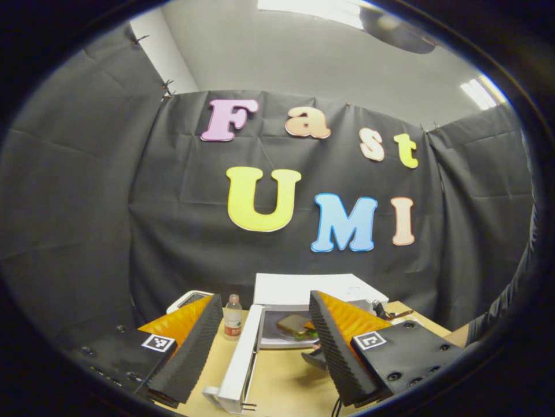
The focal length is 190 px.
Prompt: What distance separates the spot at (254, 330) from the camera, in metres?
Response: 0.314 m

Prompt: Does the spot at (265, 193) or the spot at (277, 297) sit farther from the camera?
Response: The spot at (265, 193)

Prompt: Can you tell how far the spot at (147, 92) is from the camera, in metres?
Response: 0.660 m

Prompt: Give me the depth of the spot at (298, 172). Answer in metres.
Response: 0.902 m

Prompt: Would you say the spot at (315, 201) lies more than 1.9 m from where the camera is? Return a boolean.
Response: False

